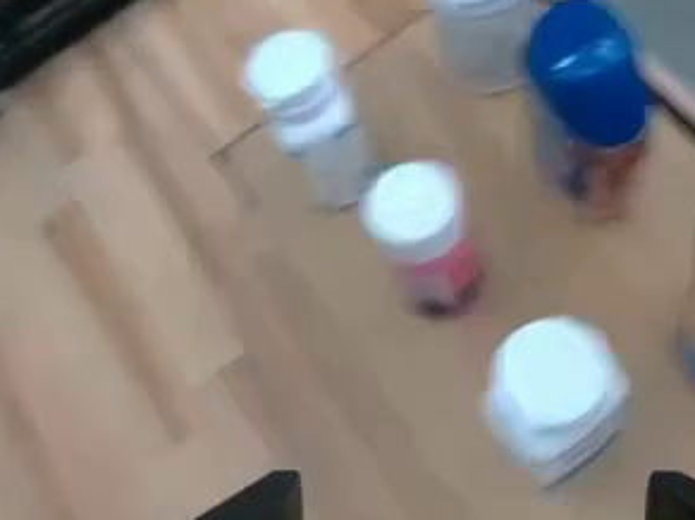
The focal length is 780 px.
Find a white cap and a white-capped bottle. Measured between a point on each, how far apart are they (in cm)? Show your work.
White cap: at (411, 203), depth ≈ 31.2 cm
White-capped bottle: at (297, 87), depth ≈ 34.0 cm
Gap in the image plane ≈ 7.6 cm
Depth gap = 34.0 - 31.2 = 2.8 cm
Distance = √(gap in the image plane² + depth gap²) = √(7.6² + 2.8²) = 8.1 cm
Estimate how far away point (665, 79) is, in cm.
44.1
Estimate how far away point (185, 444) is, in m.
0.435
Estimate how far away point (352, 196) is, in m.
0.403
